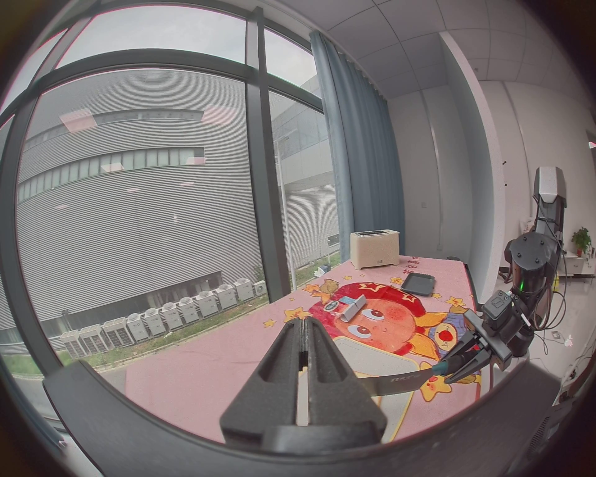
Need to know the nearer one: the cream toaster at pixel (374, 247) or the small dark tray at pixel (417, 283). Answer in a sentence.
Comparing the cream toaster at pixel (374, 247) with the small dark tray at pixel (417, 283), the nearer to the camera is the small dark tray.
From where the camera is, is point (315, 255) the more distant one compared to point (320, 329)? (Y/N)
Y
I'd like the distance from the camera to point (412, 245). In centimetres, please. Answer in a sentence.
In this image, the depth of point (412, 245) is roughly 259.5 cm.
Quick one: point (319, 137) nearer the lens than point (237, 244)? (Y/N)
N
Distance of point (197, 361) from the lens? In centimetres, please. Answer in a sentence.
Looking through the camera, point (197, 361) is about 28.0 cm away.
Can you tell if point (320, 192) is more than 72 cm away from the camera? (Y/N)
Y
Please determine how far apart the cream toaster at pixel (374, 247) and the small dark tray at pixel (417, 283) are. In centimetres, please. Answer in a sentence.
The small dark tray at pixel (417, 283) lies at a distance from the cream toaster at pixel (374, 247) of about 25.1 cm.
